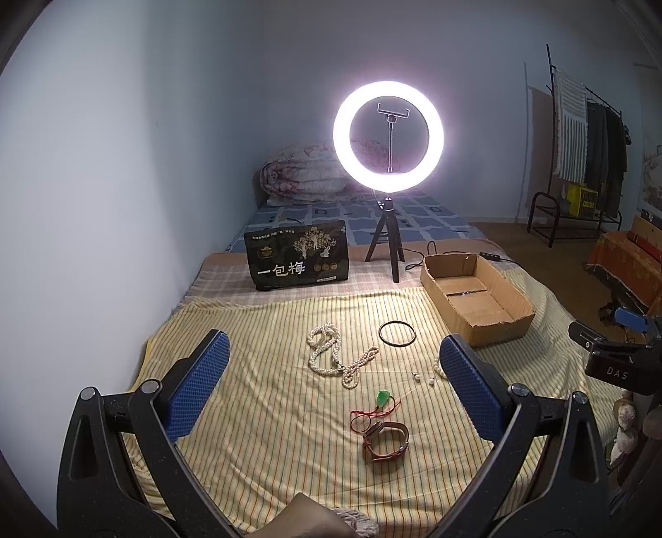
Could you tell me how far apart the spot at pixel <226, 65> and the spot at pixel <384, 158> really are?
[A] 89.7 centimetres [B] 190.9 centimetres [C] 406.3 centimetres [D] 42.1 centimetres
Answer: A
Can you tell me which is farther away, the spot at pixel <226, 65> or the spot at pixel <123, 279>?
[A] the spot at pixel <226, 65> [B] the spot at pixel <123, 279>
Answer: A
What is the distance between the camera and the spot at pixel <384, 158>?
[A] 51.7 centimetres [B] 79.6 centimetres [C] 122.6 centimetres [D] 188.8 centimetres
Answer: C
